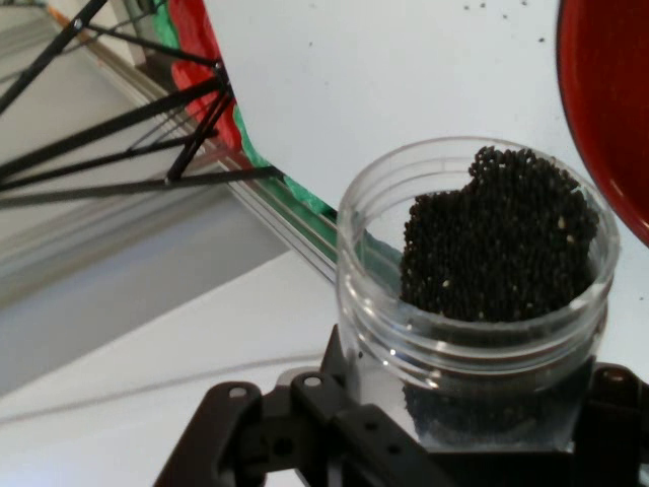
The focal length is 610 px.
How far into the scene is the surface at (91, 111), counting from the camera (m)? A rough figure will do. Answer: 1.54 metres
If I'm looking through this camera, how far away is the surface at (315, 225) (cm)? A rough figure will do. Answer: 88 centimetres
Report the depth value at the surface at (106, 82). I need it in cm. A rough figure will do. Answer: 167 centimetres
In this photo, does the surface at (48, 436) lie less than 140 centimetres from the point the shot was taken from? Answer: yep
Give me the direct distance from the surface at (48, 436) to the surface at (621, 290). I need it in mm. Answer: 675 millimetres
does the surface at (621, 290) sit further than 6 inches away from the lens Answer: yep
